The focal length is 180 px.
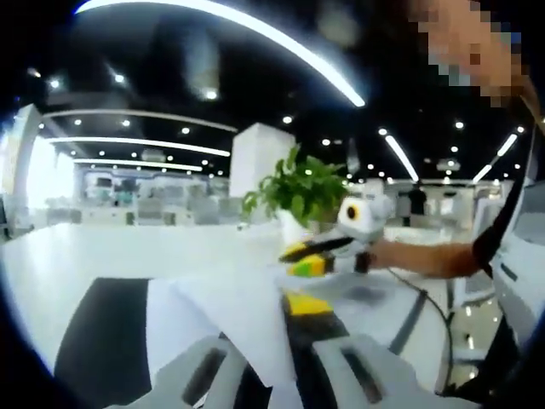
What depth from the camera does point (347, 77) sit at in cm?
181.6

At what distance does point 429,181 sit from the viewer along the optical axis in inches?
140.89

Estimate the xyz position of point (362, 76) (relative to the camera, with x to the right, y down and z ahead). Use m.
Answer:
(1.093, -1.761, 1.738)

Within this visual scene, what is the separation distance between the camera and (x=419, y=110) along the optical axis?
6.747 ft

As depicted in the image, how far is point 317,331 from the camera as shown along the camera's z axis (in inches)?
2.59

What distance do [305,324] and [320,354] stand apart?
0.082ft

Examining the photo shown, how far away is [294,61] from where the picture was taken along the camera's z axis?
174.2cm

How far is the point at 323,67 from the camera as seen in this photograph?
5.167ft

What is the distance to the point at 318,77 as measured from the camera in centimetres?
201.1

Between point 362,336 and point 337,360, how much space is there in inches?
0.59

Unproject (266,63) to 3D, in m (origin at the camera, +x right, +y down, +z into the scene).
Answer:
(-0.167, -1.879, 1.780)

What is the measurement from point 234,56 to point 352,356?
256.6 centimetres

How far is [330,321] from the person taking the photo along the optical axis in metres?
0.072

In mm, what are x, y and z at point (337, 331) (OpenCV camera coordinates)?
(25, 54, 64)

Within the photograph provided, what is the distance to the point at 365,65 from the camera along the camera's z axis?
60.04 inches
